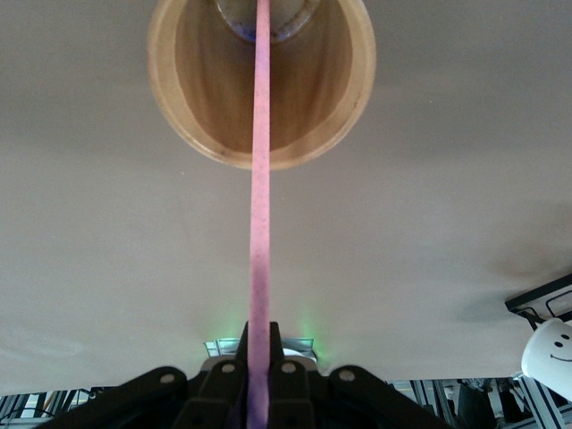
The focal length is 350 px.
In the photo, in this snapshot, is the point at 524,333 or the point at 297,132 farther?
the point at 524,333

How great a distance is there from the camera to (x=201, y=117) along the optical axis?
0.146 m

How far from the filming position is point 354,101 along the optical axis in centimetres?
13.5

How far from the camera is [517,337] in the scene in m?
0.656

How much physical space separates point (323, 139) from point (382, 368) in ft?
2.478

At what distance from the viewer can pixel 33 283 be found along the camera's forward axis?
453mm

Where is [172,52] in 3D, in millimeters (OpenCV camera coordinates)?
(-41, -58, 122)

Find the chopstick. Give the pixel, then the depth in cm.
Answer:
(259, 197), 13.6 cm

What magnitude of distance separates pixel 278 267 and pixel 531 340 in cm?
35.7

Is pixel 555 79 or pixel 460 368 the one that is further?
pixel 460 368

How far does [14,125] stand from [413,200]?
0.362m

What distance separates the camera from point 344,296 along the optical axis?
1.661ft

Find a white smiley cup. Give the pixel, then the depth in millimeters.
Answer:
(550, 349), 444 millimeters

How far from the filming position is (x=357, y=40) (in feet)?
0.392

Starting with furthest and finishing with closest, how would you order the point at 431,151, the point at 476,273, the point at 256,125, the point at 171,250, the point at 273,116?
the point at 476,273
the point at 171,250
the point at 431,151
the point at 273,116
the point at 256,125

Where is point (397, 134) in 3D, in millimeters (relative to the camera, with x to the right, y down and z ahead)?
(93, -69, 293)

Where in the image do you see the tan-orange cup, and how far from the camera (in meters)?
(192,90), 0.144 meters

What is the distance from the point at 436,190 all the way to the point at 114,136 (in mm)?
302

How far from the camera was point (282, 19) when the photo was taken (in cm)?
21.3

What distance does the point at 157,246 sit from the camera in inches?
15.76
